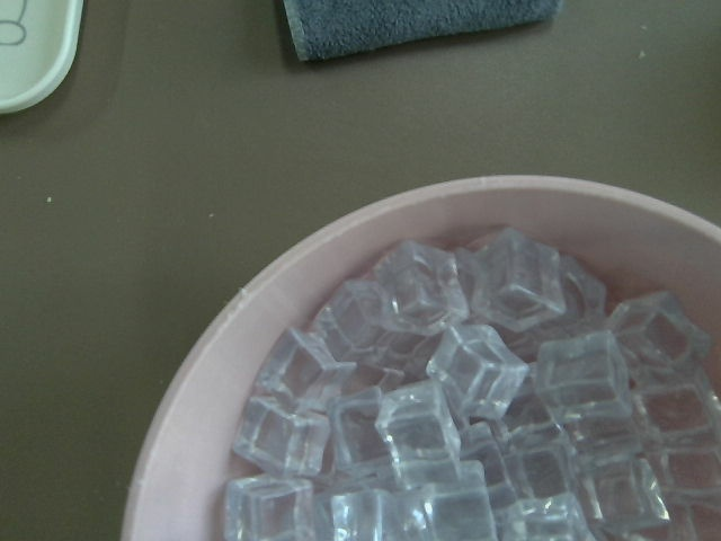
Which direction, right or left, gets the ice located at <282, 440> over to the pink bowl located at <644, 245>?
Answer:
Right
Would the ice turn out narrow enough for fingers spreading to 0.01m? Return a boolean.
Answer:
False
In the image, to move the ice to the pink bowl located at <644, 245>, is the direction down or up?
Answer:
Up
